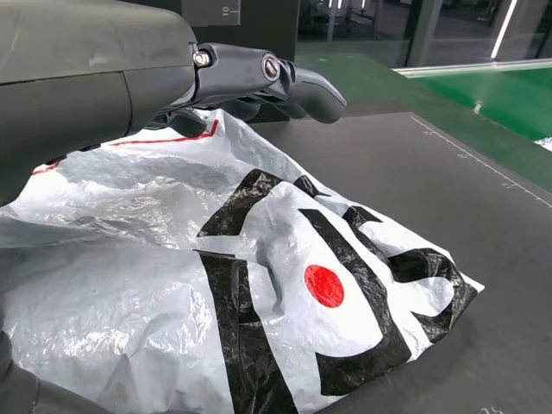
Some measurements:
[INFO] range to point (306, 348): 13.4 cm
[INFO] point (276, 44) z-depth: 33.6 cm
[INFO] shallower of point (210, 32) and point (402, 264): Point (402, 264)
